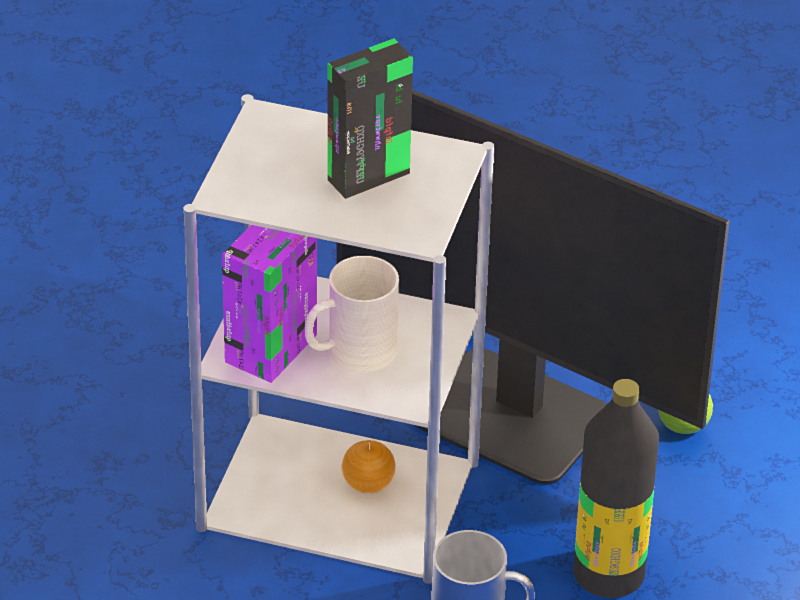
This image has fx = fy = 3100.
the point at x=266, y=448 camera depth: 393 cm
estimated depth of the box @ x=267, y=299: 355 cm
measured depth of the mug @ x=360, y=314: 360 cm
the point at x=332, y=434 camera distance: 395 cm
